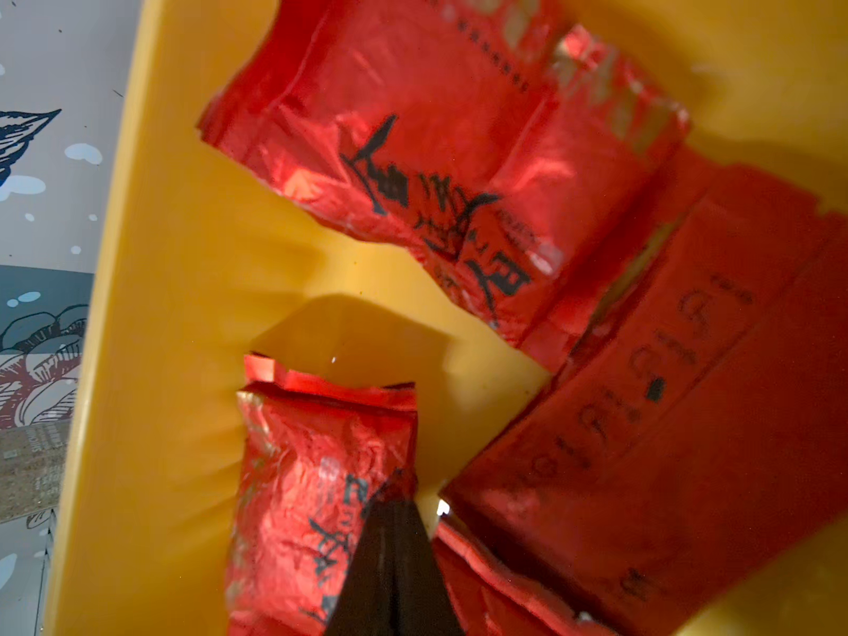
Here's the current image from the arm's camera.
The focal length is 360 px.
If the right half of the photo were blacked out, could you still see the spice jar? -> Yes.
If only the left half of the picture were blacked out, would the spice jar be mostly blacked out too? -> Yes.
